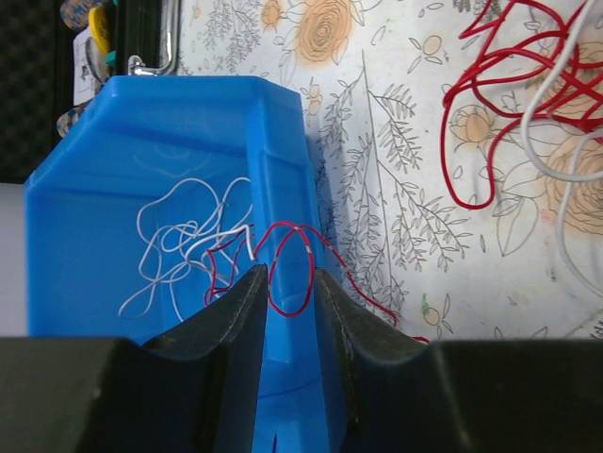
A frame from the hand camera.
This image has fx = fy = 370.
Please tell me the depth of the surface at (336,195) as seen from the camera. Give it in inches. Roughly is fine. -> I'd estimate 9 inches.
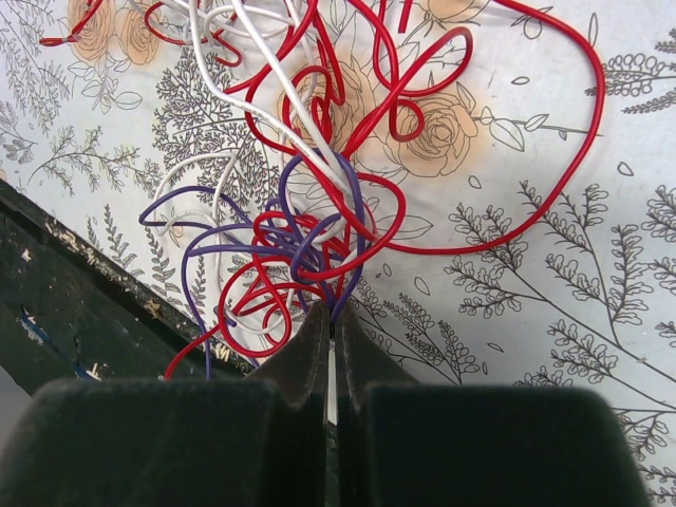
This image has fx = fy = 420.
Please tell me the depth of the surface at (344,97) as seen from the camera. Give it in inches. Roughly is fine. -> I'd estimate 6 inches.
